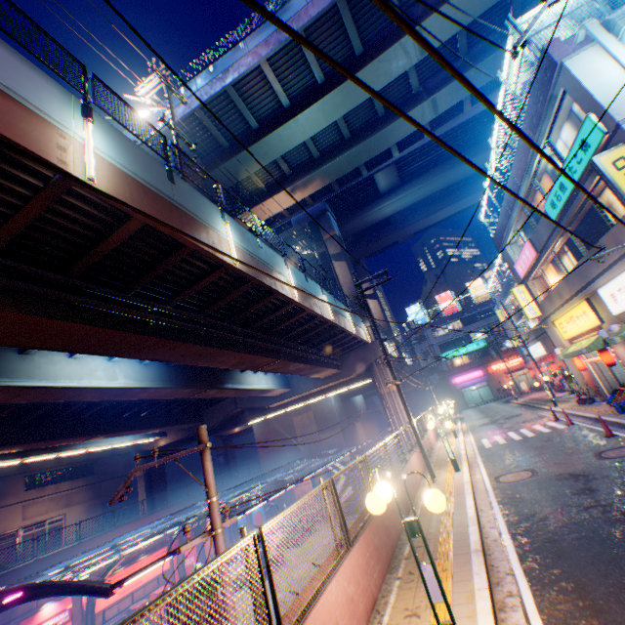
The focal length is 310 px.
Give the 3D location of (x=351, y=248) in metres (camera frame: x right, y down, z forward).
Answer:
(5.43, -9.01, 44.00)

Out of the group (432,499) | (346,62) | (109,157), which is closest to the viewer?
(432,499)

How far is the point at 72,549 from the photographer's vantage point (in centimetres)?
2053

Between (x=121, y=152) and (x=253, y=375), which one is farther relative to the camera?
(x=253, y=375)

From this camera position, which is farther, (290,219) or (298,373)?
(290,219)

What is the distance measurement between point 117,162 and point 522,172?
1759 centimetres

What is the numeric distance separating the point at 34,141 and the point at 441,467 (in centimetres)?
1796

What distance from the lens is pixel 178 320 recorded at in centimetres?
1258

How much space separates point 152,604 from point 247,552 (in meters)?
1.26

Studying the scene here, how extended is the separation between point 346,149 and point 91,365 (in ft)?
77.2

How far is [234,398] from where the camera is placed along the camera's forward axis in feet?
110

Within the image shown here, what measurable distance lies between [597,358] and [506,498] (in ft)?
43.7

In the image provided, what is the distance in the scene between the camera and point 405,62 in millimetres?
20391

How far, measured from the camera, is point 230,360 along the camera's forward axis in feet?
54.2

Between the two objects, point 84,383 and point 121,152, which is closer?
point 121,152

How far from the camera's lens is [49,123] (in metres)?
6.46

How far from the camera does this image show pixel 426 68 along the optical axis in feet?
74.5

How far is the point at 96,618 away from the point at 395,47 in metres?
39.5

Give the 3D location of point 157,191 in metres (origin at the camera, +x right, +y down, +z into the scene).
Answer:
(-4.39, -3.42, 8.87)

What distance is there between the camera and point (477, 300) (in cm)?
5756

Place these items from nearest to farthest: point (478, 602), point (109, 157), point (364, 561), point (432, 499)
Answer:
point (432, 499) → point (478, 602) → point (364, 561) → point (109, 157)

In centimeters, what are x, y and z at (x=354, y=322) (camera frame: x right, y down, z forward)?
(349, 86, 2627)

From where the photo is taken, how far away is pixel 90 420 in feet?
78.6
